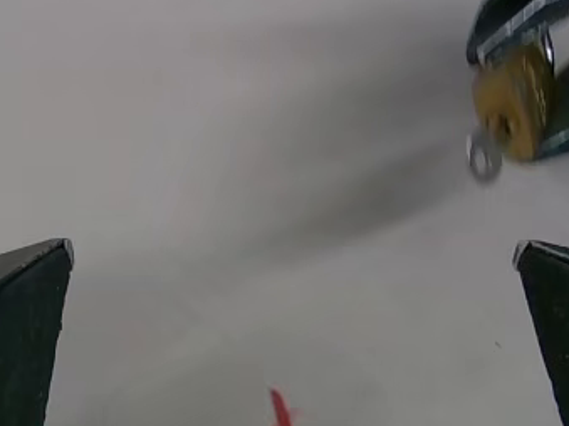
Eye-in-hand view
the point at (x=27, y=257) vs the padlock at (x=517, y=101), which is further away The padlock at (x=517, y=101) sits farther back.
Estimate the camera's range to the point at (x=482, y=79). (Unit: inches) 5.8 in from the camera.
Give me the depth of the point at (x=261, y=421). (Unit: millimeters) 170 mm, roughly.
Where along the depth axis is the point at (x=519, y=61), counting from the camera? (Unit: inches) It's roughly 5.6 in from the lens.
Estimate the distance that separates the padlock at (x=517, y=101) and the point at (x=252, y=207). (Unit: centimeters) It comes to 9.0 cm.
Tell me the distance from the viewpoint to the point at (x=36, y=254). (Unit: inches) Estimated at 3.5 in.
